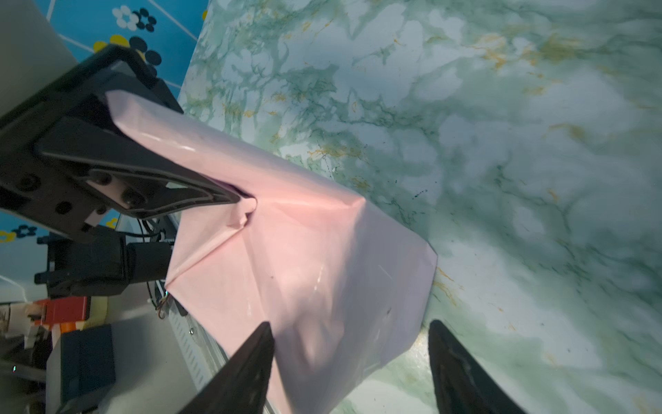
Say whether the arm needs to shift left or right to align with the paper near (304, 251). Format: JSON
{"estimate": "left"}
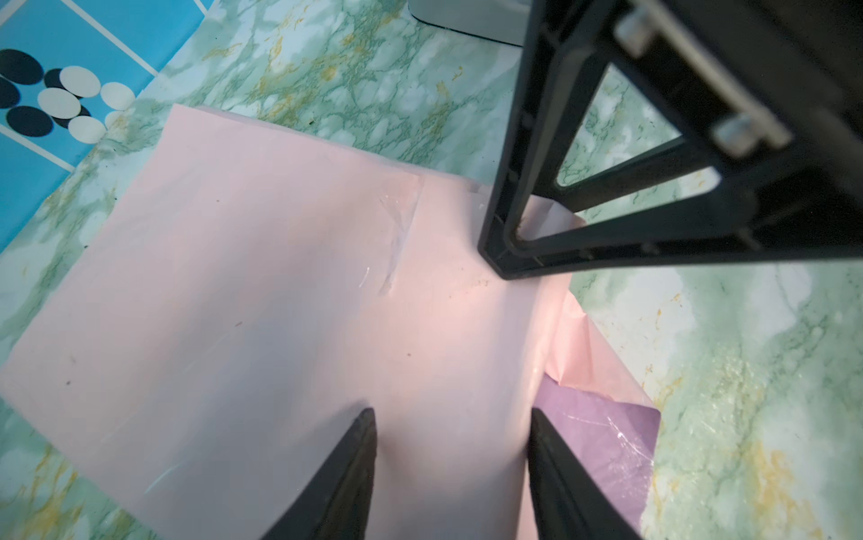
Say whether the arm needs to shift left or right to align with the paper near (279, 303). Format: JSON
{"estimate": "left"}
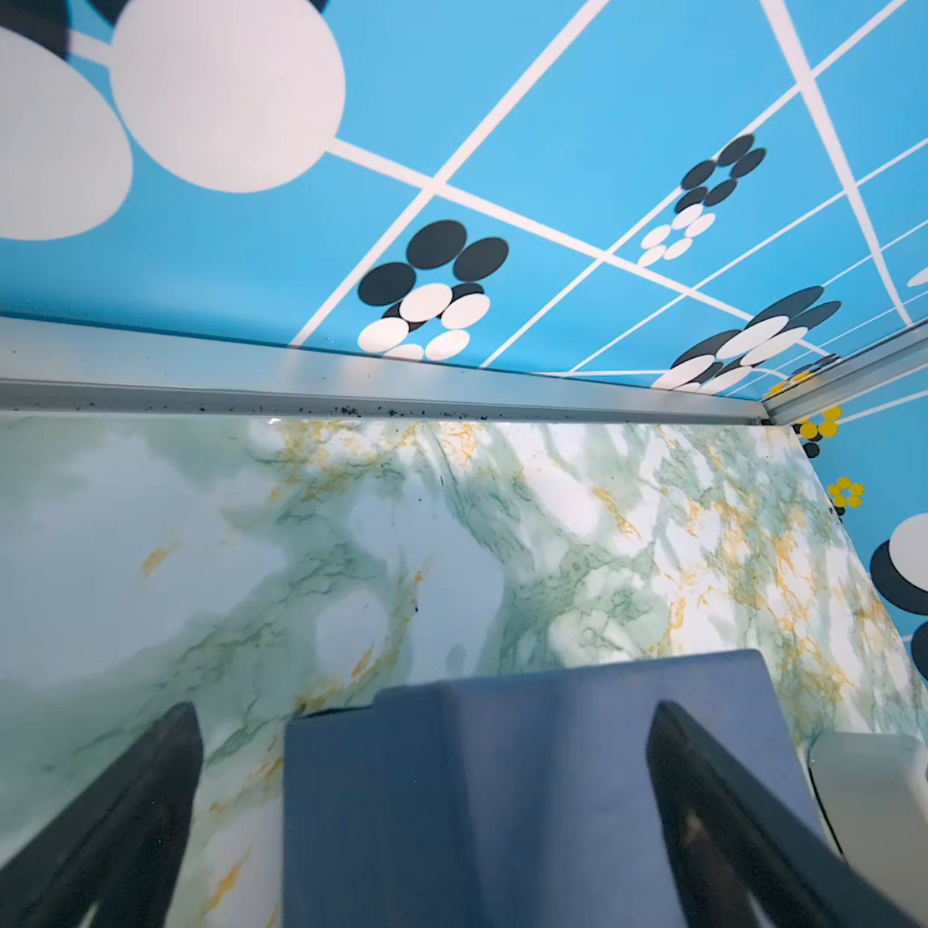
Say whether the arm needs to shift left or right to align with the white-grey tape dispenser near (878, 803). Format: JSON
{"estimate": "right"}
